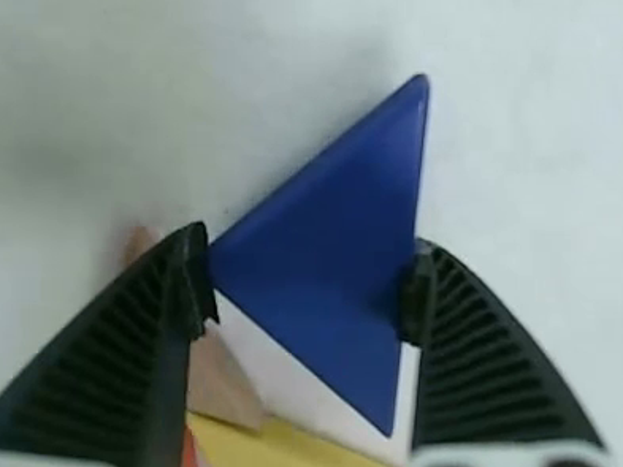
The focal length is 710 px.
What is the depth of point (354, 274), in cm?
11.7
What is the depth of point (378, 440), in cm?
14.6
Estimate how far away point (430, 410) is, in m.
0.087
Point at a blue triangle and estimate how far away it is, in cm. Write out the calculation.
Pixel: (311, 261)
Opposite edges: (225, 233), (412, 256)
Apparent size = sqrt((412 - 225)^2 + (256 - 233)^2) = 188 px
True size ≈ 3.1 cm
Depth = focal length * true size / apparent size = 710 * 3.1 / 188 = 11.7 cm
